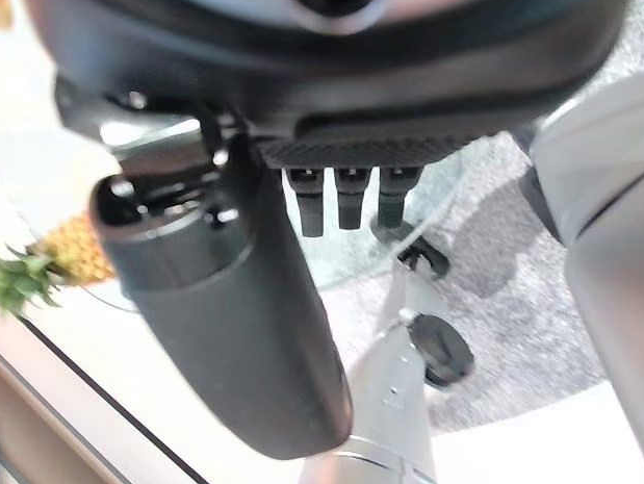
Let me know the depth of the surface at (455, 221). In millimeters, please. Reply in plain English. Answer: From the look of it, the surface at (455, 221) is 621 millimeters from the camera.
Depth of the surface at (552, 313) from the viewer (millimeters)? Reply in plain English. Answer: Measured from the camera, the surface at (552, 313) is 601 millimeters away.
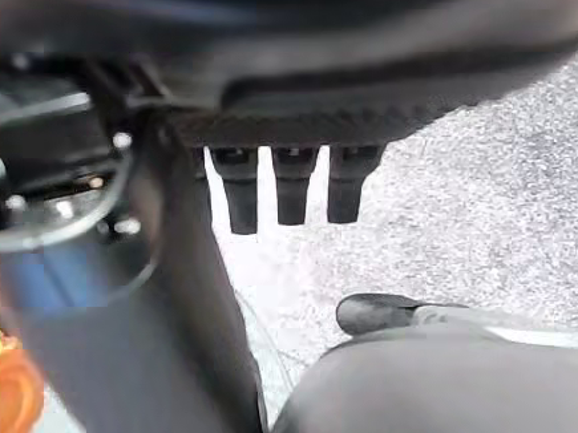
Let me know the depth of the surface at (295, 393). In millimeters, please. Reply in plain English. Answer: From the look of it, the surface at (295, 393) is 116 millimeters from the camera.
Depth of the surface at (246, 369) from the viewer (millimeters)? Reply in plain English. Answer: Measured from the camera, the surface at (246, 369) is 75 millimeters away.
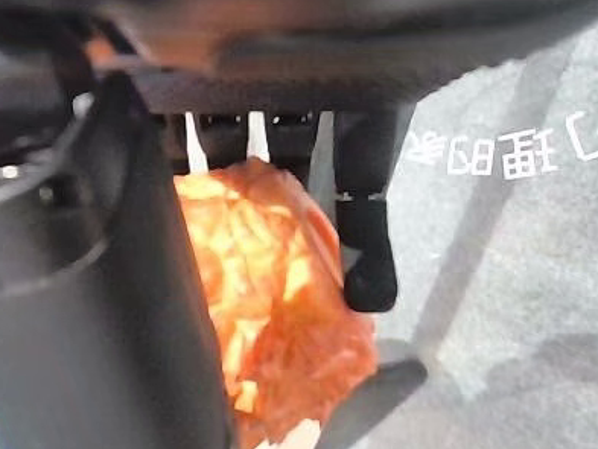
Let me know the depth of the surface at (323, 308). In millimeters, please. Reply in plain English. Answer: From the look of it, the surface at (323, 308) is 130 millimeters from the camera.
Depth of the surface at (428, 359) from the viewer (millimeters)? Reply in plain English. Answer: Measured from the camera, the surface at (428, 359) is 676 millimeters away.
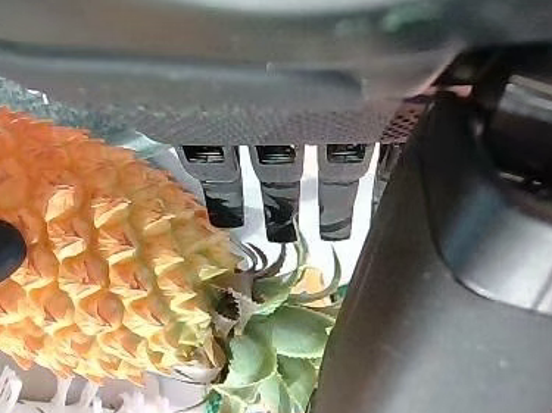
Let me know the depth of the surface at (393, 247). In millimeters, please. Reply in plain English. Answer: From the look of it, the surface at (393, 247) is 63 millimeters from the camera.
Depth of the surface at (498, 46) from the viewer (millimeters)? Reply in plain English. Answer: Measured from the camera, the surface at (498, 46) is 49 millimeters away.
